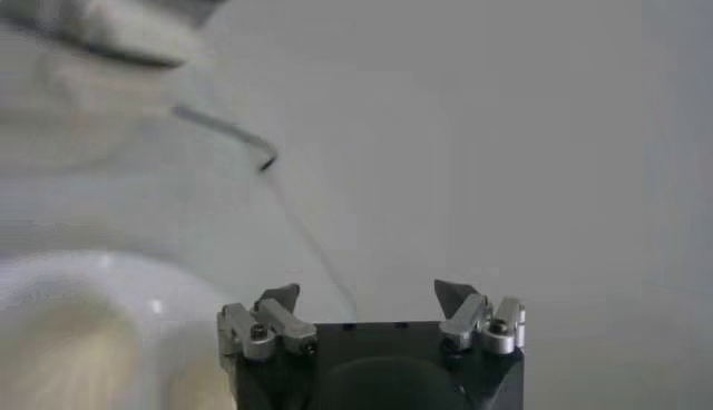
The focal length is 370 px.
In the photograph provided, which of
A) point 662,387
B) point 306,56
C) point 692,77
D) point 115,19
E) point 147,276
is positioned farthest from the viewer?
point 306,56

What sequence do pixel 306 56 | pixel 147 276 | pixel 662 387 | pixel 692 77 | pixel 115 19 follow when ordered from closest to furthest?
pixel 115 19, pixel 147 276, pixel 692 77, pixel 662 387, pixel 306 56

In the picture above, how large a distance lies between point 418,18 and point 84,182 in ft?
1.478

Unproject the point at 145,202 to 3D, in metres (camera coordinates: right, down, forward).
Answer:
(-0.245, -0.011, 0.418)

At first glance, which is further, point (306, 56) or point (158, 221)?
point (306, 56)

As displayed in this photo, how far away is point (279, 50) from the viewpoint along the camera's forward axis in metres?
0.595

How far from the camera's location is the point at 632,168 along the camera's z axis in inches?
16.78

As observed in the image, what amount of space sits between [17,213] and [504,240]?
520 millimetres

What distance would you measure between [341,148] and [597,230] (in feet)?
1.193

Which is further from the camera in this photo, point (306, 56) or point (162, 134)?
point (306, 56)

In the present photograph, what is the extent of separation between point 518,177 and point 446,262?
152 millimetres

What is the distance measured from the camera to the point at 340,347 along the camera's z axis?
0.155 metres

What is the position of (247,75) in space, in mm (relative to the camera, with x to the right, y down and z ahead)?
(-190, -233, 624)

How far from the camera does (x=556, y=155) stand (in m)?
0.455

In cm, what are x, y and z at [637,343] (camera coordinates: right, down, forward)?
(34.3, 16.3, 44.7)

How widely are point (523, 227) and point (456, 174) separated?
4.42 inches

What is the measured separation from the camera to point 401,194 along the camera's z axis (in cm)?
54.0

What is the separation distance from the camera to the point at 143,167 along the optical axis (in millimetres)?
448

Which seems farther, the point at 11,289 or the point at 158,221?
the point at 158,221

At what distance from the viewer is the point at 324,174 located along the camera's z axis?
58.7 cm

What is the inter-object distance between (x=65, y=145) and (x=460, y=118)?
462 millimetres

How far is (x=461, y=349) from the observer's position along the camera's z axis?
0.152 meters

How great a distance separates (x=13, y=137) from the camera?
344 millimetres
